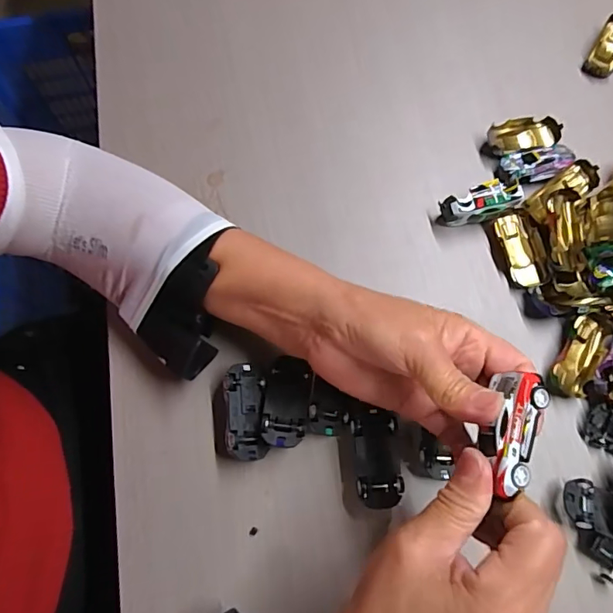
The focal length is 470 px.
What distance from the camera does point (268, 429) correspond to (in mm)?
313

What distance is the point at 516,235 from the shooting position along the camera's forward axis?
1.266 ft

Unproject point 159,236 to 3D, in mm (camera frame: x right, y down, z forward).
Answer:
(-94, -45, 300)

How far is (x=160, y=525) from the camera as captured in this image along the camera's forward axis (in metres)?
0.317

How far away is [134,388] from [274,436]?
0.373 feet

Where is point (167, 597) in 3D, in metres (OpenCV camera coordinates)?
(-0.089, 0.186, 0.301)

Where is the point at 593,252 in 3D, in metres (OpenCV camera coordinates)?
(0.220, -0.041, 0.360)

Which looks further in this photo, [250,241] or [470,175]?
[470,175]

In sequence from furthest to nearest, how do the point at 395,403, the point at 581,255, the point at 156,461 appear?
1. the point at 581,255
2. the point at 156,461
3. the point at 395,403

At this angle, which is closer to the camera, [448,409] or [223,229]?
[448,409]

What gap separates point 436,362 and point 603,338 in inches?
7.48

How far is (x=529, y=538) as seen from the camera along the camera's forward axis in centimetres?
20.5

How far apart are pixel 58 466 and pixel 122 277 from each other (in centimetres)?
19.0

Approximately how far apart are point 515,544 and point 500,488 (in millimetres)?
25

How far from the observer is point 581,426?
0.340 metres

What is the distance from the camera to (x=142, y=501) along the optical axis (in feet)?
1.054

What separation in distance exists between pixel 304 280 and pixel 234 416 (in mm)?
106

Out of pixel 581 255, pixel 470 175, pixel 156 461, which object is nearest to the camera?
pixel 156 461

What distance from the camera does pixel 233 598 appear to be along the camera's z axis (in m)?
0.298

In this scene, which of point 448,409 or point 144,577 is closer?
point 448,409

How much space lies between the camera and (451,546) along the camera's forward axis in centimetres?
22.2

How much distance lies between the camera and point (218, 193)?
40.2 centimetres

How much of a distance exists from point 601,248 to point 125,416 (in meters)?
0.374
